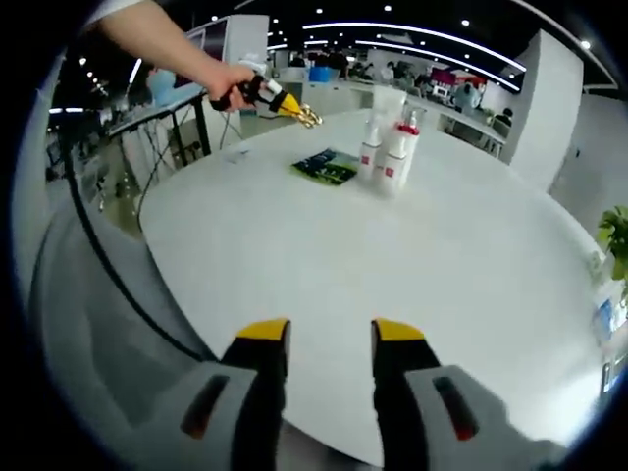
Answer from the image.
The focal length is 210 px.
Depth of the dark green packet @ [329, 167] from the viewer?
414 mm.
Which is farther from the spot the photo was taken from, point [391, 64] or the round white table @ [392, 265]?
Point [391, 64].
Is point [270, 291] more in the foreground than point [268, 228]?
Yep.
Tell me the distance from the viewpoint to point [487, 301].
208 mm.
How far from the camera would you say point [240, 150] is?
475 mm.
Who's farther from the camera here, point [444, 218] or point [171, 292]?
Point [444, 218].
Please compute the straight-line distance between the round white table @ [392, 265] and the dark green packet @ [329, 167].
253 mm.
